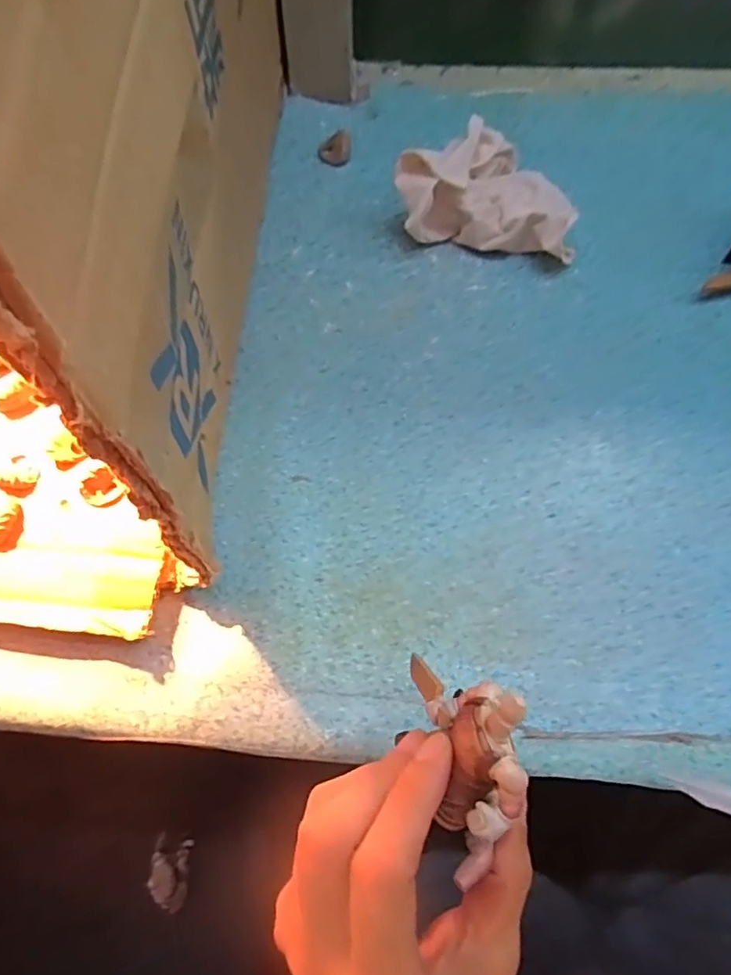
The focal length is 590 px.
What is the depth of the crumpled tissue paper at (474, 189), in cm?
32.0
